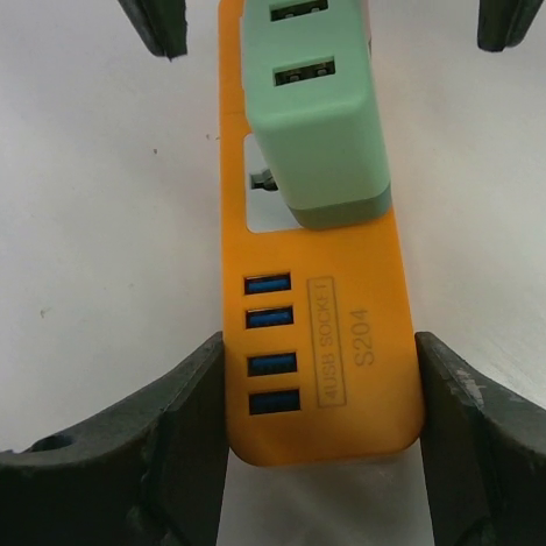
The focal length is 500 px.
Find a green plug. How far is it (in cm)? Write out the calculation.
Pixel: (316, 129)
Edges: (247, 119), (376, 99)
Apparent span = √((376 − 247)² + (119 − 99)²) = 131 px
Physical span ≈ 2.5 cm
Distance = focal length × physical span ÷ apparent span = 500 × 2.5 ÷ 131 = 9.5 cm
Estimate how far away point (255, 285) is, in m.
0.131
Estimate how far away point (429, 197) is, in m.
0.173
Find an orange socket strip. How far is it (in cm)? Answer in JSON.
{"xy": [380, 292], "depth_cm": 12.7}
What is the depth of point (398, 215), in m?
0.172
